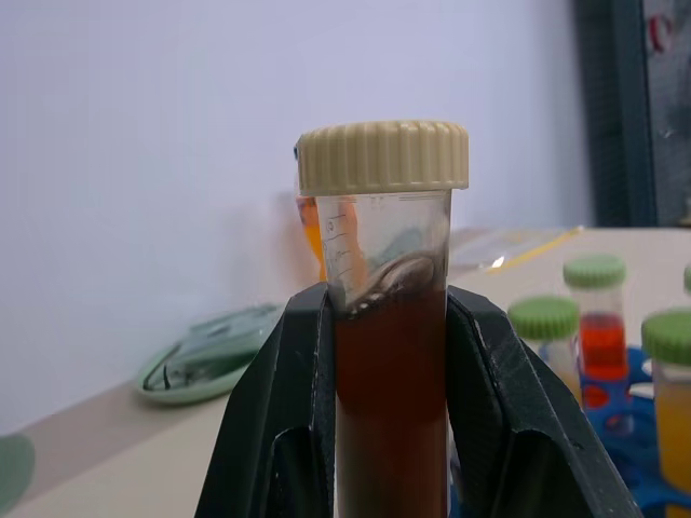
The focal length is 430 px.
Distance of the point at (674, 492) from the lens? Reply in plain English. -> I'd say 18.4 centimeters.
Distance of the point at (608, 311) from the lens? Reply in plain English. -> I'd say 25.1 centimeters.
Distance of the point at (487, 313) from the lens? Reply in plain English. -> I'd say 7.7 centimeters.
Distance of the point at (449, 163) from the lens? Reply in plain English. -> I'd say 7.6 centimeters.
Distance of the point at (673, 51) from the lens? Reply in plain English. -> I'd say 107.9 centimeters.
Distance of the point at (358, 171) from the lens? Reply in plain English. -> I'd say 7.3 centimeters.
